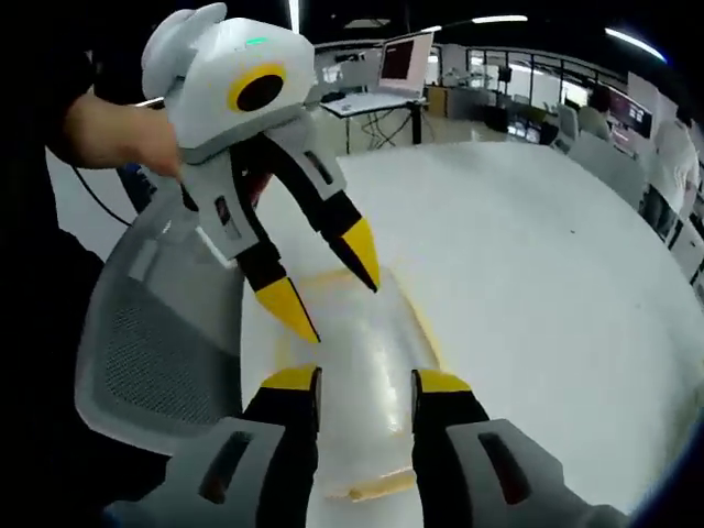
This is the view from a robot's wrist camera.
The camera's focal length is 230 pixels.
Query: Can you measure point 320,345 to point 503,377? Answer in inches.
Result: 7.8 inches.
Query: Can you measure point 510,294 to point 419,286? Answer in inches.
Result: 4.8 inches.
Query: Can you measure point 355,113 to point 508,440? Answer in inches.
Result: 26.4 inches.
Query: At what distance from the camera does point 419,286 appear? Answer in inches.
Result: 11.0 inches.
